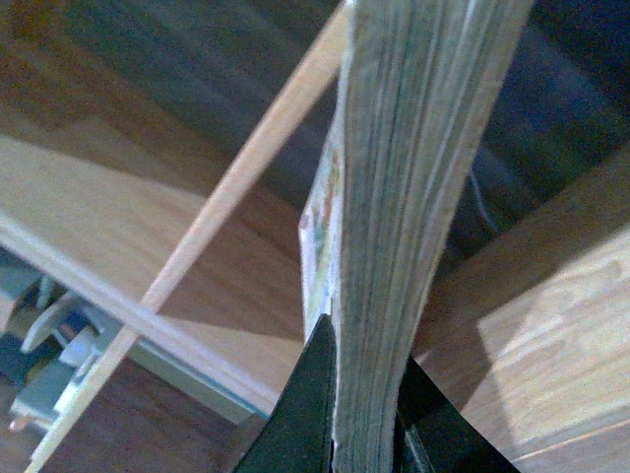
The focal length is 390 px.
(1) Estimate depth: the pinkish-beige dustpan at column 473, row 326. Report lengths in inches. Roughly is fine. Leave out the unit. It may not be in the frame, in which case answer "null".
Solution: null
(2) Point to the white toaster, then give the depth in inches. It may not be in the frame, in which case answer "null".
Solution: null
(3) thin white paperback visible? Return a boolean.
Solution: True
